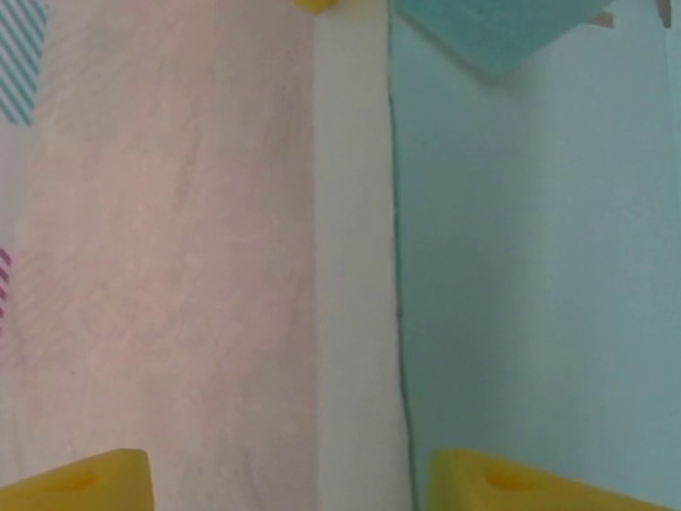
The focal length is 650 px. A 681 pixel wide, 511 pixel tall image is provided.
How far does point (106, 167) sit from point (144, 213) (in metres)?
0.050

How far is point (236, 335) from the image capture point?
0.914ft

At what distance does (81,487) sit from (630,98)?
0.156 metres

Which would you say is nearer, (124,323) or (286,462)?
(286,462)

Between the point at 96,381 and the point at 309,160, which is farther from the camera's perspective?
the point at 96,381

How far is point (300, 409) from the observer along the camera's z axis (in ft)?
0.829

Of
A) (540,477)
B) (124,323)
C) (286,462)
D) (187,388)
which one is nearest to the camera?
(540,477)

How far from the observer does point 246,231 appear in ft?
0.918

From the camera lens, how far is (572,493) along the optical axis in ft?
0.255

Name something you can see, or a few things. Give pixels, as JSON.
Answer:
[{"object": "box", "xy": [558, 254]}]

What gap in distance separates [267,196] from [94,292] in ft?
0.466

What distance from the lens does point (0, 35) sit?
41.5 cm

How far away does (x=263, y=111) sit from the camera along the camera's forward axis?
10.98 inches

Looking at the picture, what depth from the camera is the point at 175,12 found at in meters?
0.327

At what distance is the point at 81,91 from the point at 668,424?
13.97 inches

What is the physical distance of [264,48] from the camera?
282 mm

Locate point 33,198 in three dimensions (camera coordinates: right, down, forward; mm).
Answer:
(-204, -38, 413)

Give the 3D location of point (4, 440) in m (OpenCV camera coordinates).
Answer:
(-0.223, 0.123, 0.412)
